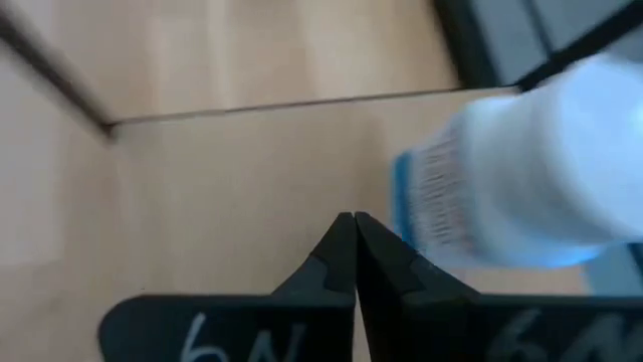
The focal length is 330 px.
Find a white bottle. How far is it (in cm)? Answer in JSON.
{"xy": [518, 187], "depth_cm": 7.6}
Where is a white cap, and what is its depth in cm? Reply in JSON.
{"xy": [590, 114], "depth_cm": 6.6}
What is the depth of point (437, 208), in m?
0.10
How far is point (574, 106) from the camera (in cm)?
6.7
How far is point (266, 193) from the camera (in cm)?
13.3
